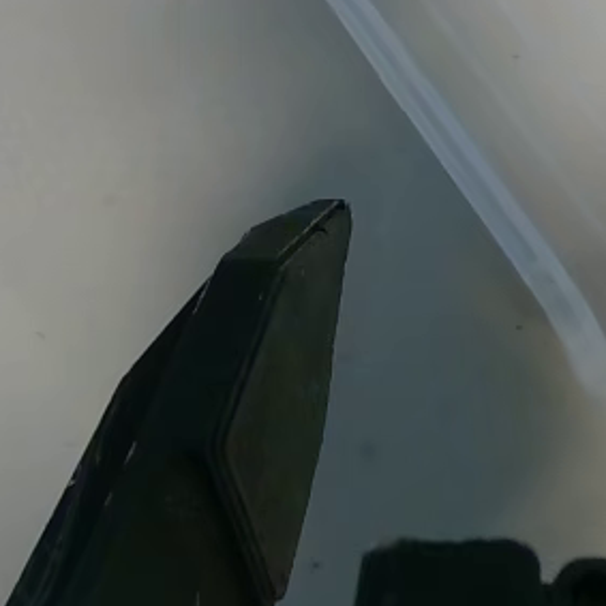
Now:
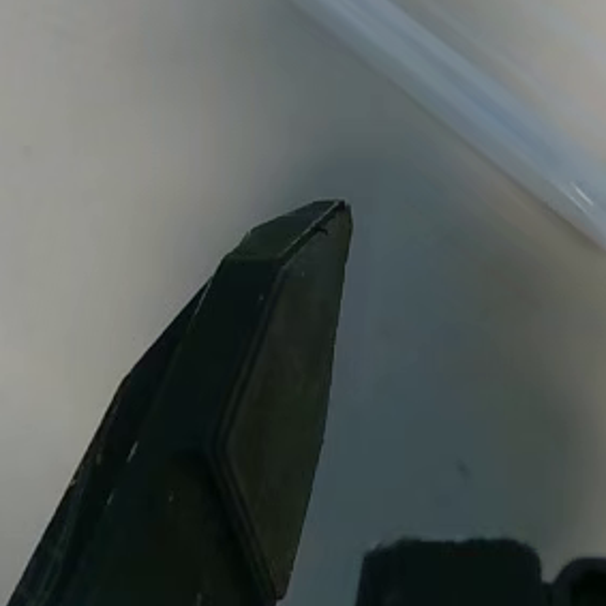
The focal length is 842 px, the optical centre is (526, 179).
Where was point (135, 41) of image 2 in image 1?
[208, 69]
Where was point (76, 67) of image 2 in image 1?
[145, 87]
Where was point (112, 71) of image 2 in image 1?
[181, 96]
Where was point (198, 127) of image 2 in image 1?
[262, 163]
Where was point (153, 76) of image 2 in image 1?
[222, 106]
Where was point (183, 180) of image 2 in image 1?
[241, 216]
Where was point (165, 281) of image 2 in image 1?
hidden
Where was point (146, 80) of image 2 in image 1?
[215, 109]
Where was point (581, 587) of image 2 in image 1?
on the gripper
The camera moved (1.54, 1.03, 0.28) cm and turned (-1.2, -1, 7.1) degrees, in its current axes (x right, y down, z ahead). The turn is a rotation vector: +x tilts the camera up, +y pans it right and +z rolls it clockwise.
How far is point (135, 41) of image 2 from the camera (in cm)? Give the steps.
Match in image 1: (208, 69)
Lens distortion: small
Without the rotation = (208, 69) rotated by (1.2, 1, -7.1) degrees = (212, 91)
Disparity in x = 212 − 135 = 77 px
Pixels from centre = 212 − 526 = -314 px
Depth = (focal length × move right − pixels from centre × move ahead) / disparity = (842 × 1.54 − (-314) × 0.28) / 77 = (1296.68 − (-87.92)) / 77 = 1384.6 / 77 = 18.0 cm
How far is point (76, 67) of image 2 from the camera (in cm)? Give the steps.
Match in image 1: (145, 87)
Lens distortion: small
Without the rotation = (145, 87) rotated by (1.2, 1, -7.1) degrees = (152, 117)
Disparity in x = 152 − 76 = 76 px
Pixels from centre = 152 − 526 = -374 px
Depth = (focal length × move right − pixels from centre × move ahead) / disparity = (842 × 1.54 − (-374) × 0.28) / 76 = (1296.68 − (-104.72)) / 76 = 1401.4 / 76 = 18.4 cm
